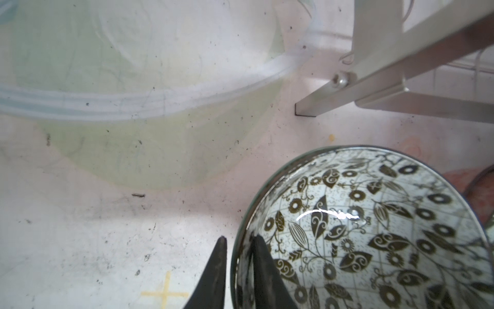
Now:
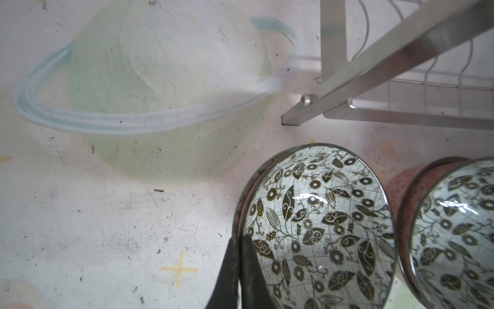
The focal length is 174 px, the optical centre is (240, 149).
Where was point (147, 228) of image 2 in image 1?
[123, 243]
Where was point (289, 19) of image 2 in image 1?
out of view
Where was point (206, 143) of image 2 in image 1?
[201, 135]
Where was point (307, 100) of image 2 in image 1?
[343, 81]
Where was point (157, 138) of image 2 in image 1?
[136, 127]
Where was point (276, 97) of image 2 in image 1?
[288, 81]
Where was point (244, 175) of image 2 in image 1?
[247, 177]
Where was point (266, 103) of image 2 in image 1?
[277, 88]
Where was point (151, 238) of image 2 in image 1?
[127, 256]
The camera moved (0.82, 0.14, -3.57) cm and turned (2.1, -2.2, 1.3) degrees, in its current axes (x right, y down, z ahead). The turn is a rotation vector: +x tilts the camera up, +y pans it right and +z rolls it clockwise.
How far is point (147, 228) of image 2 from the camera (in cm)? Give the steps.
In image 1: (123, 243)
Lens distortion: small, but non-square pixels can throw off triangulation
Estimated depth: about 16.2 cm
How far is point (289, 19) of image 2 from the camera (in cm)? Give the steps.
In image 1: out of view, so can't triangulate
Estimated depth: about 19.3 cm
